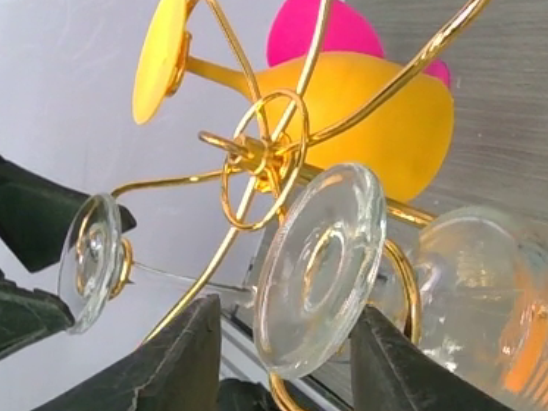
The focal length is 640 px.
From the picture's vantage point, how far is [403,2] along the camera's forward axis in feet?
2.370

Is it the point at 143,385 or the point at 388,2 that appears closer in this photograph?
the point at 143,385

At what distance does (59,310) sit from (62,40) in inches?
21.30

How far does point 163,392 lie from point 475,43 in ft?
1.941

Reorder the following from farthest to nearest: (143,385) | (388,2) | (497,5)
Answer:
(388,2), (497,5), (143,385)

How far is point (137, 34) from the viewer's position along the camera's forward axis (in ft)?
2.541

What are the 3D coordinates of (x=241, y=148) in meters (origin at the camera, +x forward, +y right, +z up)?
(0.236, -0.012, 0.020)

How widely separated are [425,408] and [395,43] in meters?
0.674

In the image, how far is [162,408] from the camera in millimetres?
88

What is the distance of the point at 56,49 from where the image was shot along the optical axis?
73.3 cm

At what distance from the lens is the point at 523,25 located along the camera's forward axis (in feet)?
1.878

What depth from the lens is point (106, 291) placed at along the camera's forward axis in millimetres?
282

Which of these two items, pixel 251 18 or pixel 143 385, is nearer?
pixel 143 385

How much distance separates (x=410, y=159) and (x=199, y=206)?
1.734 ft

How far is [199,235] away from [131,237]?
0.094 metres

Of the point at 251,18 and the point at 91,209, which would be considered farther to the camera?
the point at 251,18

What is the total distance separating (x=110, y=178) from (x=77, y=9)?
19.7 cm

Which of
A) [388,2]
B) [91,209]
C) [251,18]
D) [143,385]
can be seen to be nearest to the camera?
[143,385]

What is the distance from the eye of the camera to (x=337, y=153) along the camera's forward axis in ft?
1.167

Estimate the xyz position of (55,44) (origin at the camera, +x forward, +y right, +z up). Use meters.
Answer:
(0.733, -0.245, 0.180)

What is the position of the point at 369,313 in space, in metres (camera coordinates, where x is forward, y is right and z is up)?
(0.136, 0.021, -0.023)

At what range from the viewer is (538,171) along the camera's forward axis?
51.6 centimetres

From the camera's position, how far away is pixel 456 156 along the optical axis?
0.595 m
